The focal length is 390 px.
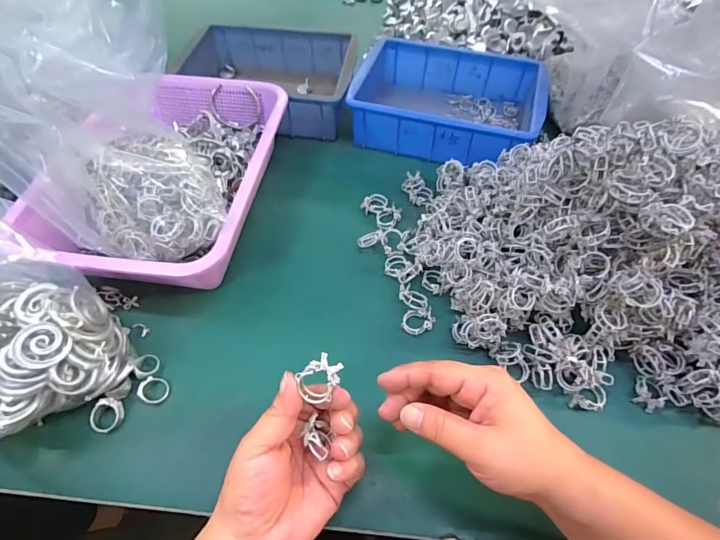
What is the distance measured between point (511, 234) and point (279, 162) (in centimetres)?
30.8

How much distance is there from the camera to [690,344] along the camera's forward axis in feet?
1.116

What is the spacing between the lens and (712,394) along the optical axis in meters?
0.334

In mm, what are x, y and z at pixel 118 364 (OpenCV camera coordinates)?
(-217, 86, 351)

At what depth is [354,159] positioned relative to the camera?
0.540 m

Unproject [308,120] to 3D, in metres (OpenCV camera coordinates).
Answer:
(-0.070, -0.202, 0.540)

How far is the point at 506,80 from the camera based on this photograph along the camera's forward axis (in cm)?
58.1

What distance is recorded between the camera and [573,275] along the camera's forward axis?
33.9 cm

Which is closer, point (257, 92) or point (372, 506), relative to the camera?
point (372, 506)

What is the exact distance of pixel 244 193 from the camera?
397 mm

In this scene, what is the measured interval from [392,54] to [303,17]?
302 millimetres

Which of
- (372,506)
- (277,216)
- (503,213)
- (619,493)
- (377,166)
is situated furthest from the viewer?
(377,166)

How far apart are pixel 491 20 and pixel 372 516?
721mm

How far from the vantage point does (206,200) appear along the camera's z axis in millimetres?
375

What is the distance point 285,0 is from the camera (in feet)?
2.671

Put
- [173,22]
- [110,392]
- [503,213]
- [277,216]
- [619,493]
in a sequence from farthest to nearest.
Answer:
[173,22]
[277,216]
[503,213]
[110,392]
[619,493]

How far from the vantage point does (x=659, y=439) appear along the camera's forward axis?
13.26 inches

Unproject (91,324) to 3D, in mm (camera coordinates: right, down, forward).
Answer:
(-227, 46, 331)

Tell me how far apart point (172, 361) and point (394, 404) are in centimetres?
22.9

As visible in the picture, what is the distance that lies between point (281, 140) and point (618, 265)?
42.8 cm

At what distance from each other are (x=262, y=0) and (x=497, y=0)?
0.461 m

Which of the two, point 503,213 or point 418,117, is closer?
point 503,213
